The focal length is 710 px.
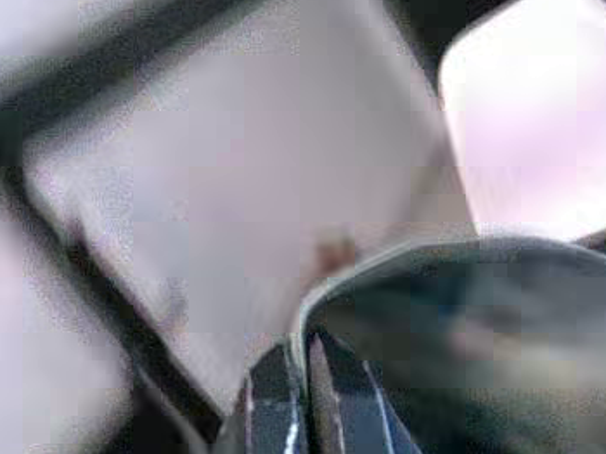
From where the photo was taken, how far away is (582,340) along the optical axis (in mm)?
141

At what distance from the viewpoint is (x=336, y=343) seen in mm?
92

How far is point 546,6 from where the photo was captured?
3.131ft

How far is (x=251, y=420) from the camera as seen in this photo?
7.8cm

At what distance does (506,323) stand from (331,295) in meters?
0.04

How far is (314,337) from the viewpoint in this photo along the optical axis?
0.310ft

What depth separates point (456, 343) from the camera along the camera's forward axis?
5.01 inches

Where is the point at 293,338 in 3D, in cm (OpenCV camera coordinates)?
(-0.1, 1.6, 9.8)

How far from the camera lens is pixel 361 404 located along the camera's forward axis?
0.08 metres

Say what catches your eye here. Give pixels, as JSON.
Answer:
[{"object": "hanger", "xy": [385, 269]}]

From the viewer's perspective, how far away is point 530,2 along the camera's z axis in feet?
3.16

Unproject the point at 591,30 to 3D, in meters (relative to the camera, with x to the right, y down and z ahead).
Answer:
(0.373, -0.255, 0.946)
